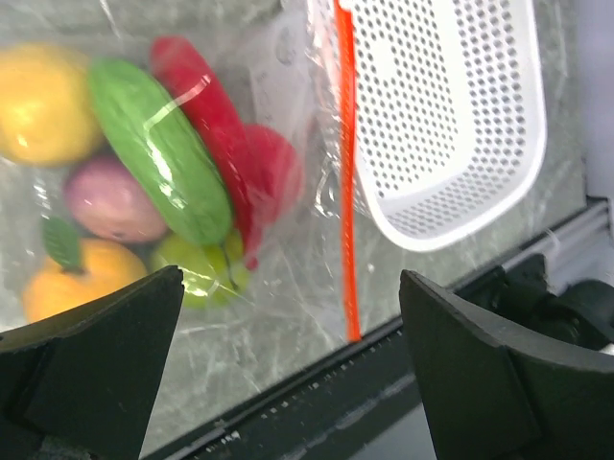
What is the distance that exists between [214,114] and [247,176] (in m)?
0.04

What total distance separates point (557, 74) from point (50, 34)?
0.60 meters

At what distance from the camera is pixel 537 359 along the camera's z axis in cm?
6.6

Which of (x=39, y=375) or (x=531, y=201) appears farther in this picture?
(x=531, y=201)

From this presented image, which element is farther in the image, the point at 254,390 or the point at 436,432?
the point at 254,390

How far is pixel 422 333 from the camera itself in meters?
0.12

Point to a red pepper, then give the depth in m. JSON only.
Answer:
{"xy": [217, 125], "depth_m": 0.230}

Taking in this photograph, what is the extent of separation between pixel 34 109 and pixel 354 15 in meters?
0.29

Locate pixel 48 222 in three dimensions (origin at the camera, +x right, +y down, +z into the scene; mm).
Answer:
(-196, -7, 283)

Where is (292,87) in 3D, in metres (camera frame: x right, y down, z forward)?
(-0.013, -0.137, 0.353)

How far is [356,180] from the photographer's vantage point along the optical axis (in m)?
0.30

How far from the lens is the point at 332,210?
39.3 cm

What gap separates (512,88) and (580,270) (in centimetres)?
39.8

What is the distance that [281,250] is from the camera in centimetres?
37.3

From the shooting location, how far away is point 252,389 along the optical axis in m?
0.38

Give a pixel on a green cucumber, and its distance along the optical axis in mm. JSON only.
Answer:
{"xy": [157, 149], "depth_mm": 212}

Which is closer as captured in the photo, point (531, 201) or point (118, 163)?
point (118, 163)

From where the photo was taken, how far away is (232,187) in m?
0.24

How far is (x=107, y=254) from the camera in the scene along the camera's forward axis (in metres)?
0.25
